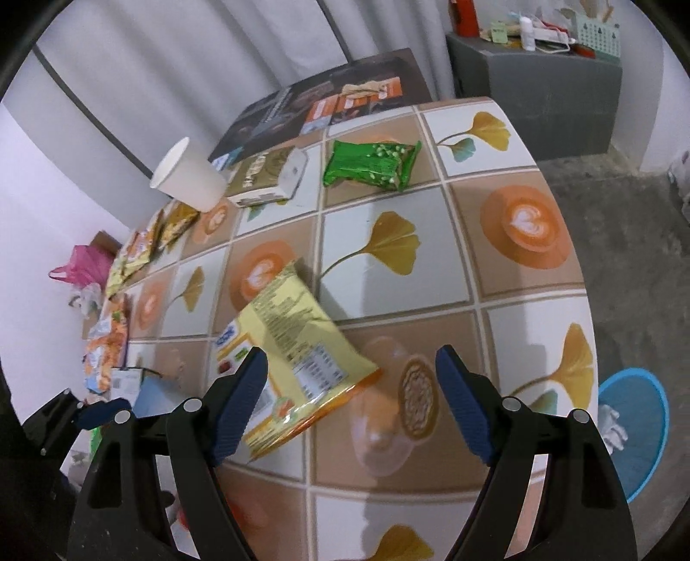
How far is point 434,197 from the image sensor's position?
17.2 centimetres

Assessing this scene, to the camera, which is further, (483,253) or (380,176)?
(380,176)

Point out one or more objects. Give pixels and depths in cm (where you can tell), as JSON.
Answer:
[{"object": "yellow snack bag", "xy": [298, 345], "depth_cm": 14.4}, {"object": "blue bin", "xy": [638, 414]}, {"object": "tabletop", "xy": [509, 311], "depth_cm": 12.2}]

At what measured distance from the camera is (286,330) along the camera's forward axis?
0.151 metres

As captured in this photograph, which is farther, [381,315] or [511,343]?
[381,315]

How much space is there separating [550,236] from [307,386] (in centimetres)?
16.8

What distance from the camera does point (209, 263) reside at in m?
0.241

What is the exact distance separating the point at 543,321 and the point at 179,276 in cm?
33.3

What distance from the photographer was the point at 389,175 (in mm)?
174

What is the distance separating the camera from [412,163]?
18.6 centimetres

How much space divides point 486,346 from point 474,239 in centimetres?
6.5

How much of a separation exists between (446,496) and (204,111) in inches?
44.95

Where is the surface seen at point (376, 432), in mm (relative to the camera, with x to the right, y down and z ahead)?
(13, 76, 122)

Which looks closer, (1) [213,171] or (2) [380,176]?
(2) [380,176]

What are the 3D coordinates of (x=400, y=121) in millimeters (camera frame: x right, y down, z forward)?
(47, -155, 217)

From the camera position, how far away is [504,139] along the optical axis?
169mm

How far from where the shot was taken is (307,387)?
131mm

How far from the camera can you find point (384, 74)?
416mm
